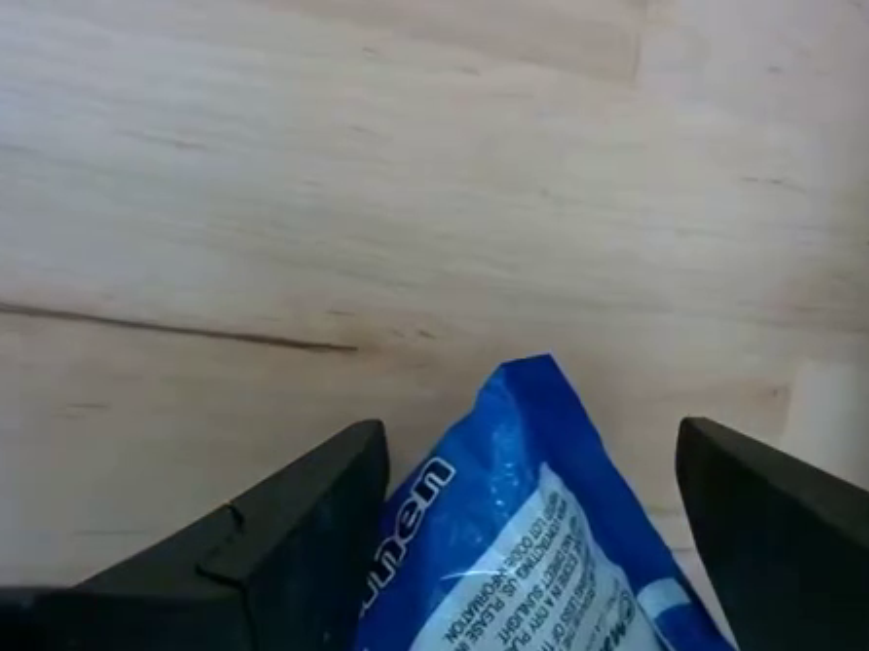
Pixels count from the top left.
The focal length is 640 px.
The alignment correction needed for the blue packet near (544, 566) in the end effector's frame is 0.2cm left and 0.5cm down.
